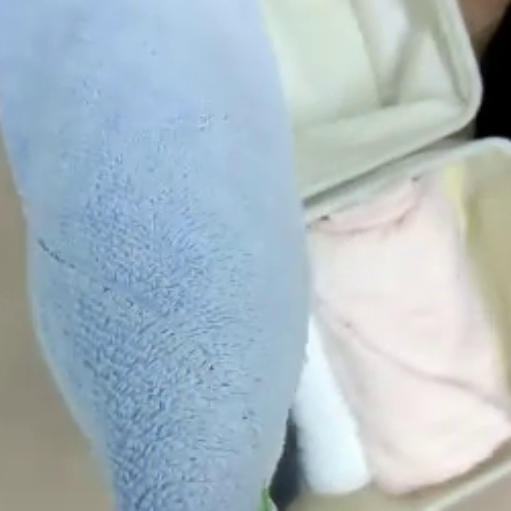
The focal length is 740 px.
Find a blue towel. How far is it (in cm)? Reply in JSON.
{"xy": [127, 45], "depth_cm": 13.5}
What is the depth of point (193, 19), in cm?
14.0
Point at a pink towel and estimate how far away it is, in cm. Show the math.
Location: (409, 338)
Edge pixels: (331, 361), (485, 313)
Size in the image = √((485 − 331)² + (361 − 313)²) = 161 px
Physical size ≈ 10.5 cm
Distance from the camera = focal length × physical size / size in the image = 740 × 10.5 / 161 = 48.3 cm
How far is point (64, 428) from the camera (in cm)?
55.1
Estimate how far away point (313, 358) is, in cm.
48.7
